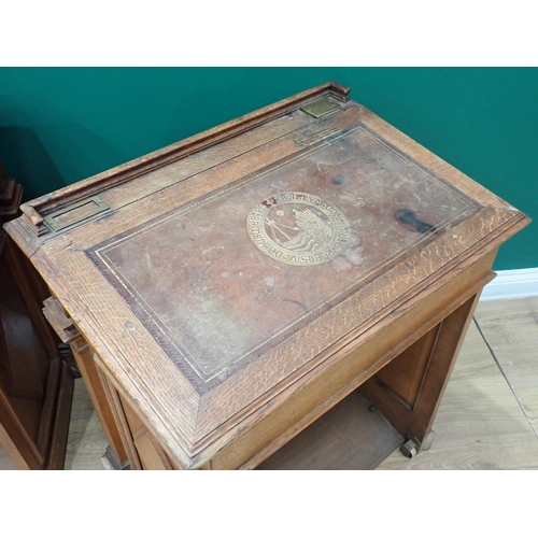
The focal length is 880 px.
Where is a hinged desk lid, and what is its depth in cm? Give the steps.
Pixel: (255, 256)
Opposite edges: (74, 321), (466, 179)
Size in pixels = sqrt((466 - 74)^2 + (321 - 179)^2) = 417 px
Actual size: about 66.0 cm
Depth = focal length * actual size / size in pixels = 880 * 66.0 / 417 = 139.3 cm
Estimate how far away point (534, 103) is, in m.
1.839
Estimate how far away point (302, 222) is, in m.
1.447
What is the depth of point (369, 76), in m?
1.745
